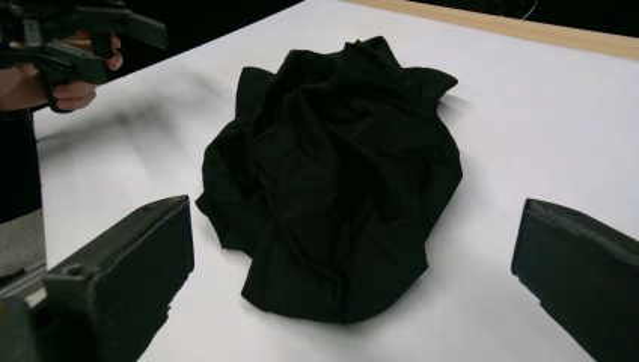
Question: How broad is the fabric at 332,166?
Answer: 17.3 centimeters.

